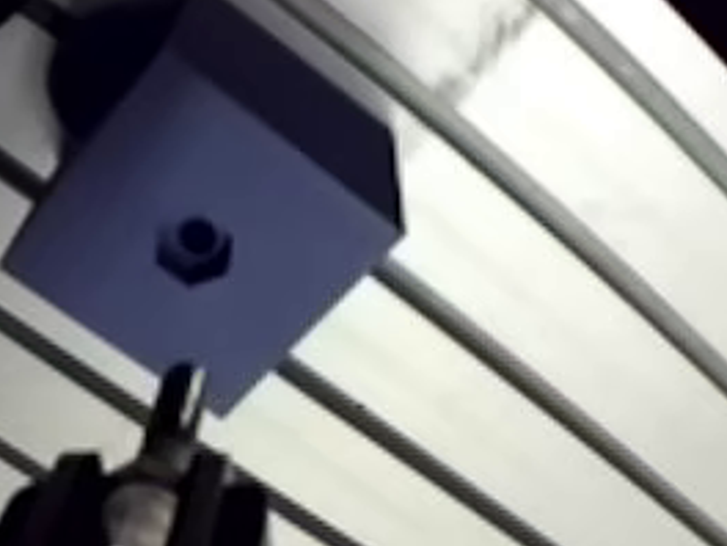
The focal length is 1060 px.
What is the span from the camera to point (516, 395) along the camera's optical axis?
367mm

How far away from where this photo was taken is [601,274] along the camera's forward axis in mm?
352

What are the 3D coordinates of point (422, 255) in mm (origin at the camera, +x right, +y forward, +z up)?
(19, 339, 6)

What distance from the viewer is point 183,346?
0.273 m

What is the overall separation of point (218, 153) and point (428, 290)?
122mm

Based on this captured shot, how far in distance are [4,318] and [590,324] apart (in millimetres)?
203

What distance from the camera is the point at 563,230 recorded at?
0.344 m

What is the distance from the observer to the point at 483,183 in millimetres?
328

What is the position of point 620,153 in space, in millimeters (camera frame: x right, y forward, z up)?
(80, 323, 38)

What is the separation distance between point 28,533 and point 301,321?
0.445 feet

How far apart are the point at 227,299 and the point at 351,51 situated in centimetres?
9.3

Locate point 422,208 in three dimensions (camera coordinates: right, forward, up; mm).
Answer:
(19, 332, 20)

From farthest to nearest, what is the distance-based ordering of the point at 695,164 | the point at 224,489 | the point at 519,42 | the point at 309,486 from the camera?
1. the point at 309,486
2. the point at 695,164
3. the point at 519,42
4. the point at 224,489

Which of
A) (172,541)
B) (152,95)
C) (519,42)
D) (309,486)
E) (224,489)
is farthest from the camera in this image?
(309,486)

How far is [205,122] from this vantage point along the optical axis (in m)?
0.245

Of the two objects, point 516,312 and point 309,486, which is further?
point 309,486

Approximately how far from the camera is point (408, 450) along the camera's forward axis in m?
0.385

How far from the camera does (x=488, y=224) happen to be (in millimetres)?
335

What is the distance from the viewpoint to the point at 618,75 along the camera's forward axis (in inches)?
12.60

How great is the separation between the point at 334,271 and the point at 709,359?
0.565ft

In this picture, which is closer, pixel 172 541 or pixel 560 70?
pixel 172 541

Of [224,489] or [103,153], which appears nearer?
[224,489]

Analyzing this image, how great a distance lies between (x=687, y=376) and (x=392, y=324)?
4.25 inches
